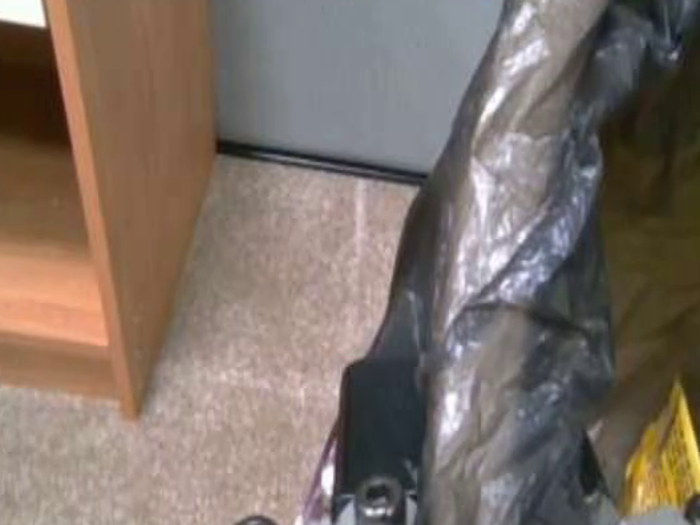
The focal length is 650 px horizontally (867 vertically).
Input: Say the depth of point (365, 89).
Output: 753 millimetres.
Input: Could you check if point (5, 133) is closer to the camera than 290 millimetres? Write 1 for yes and 0 for no.
Output: 0
Input: Does point (342, 71) lie beyond 360 millimetres of the camera? Write 1 for yes and 0 for no.
Output: 1
Input: Which one is more in the foreground, point (80, 72) or point (261, 505)?
Output: Point (80, 72).
Input: Give an estimate of the distance between point (365, 89) and point (5, 133).
Output: 377 millimetres.
Input: In this picture, how far from the camera is point (267, 456)?
Output: 583 millimetres.
Input: How far does the camera sit from point (266, 496)?
Output: 560 millimetres.
Input: Point (267, 456) is how far from point (266, 496)?
Output: 31 millimetres.
